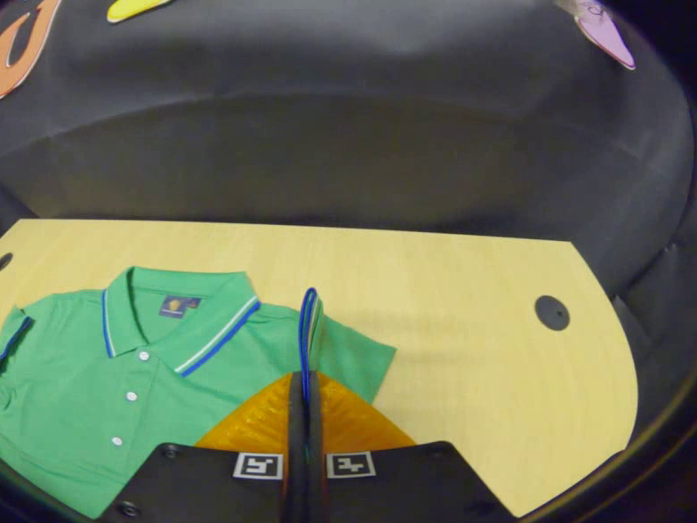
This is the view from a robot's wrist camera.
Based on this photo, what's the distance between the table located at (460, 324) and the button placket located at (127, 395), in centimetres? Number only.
31

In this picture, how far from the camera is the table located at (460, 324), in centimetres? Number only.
26

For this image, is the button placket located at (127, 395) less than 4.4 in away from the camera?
No.

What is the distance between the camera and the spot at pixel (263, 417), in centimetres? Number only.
9

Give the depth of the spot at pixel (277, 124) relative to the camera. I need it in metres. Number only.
0.25

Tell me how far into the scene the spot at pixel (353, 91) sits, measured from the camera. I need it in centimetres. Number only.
23

